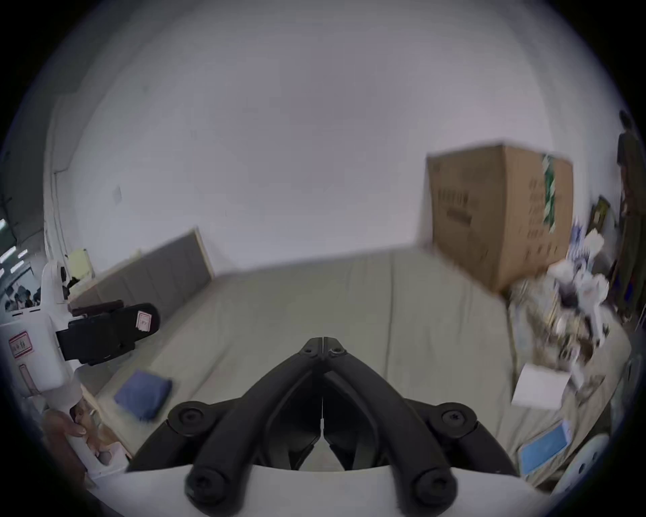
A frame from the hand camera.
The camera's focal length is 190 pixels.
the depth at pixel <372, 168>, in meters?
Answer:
Roughly 0.917 meters from the viewpoint.
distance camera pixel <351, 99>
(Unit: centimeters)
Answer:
Approximately 77.0 centimeters.
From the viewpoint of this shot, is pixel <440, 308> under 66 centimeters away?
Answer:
yes
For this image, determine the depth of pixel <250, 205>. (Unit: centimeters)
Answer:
Its depth is about 106.3 centimeters.
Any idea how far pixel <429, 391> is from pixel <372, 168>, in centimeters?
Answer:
The distance is about 97.7 centimeters.
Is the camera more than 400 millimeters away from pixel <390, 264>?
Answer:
yes
